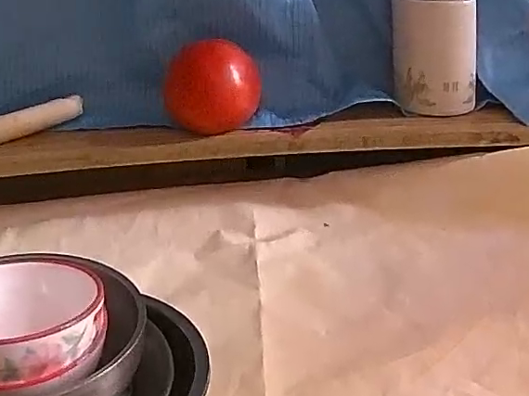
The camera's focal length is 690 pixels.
Operator: Pushing the white flask from its right side in the image, would it travel toward the edge or the middle of the photo?
Robot: the middle
Operator: Which piece, left or right, would the white flask land in if the picture were sliced top to bottom at a point between the red tomato at (212, 85) and the white flask?
Robot: right
